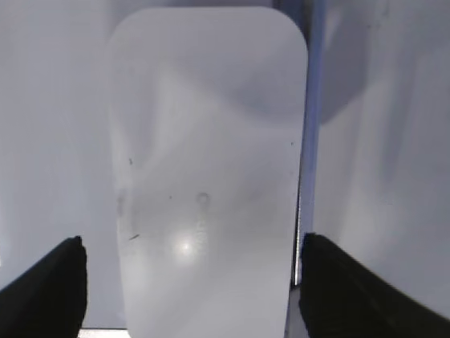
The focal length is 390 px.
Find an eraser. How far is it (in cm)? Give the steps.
Pixel: (206, 176)
Opposite edges: (115, 183), (297, 183)
Apparent size = 297 − 115 = 182 px
Actual size ≈ 6.5 cm
Distance = focal length × actual size ÷ apparent size = 390 × 6.5 ÷ 182 = 13.9 cm
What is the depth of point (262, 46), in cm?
12.7
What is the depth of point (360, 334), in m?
0.083
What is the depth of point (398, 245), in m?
0.178
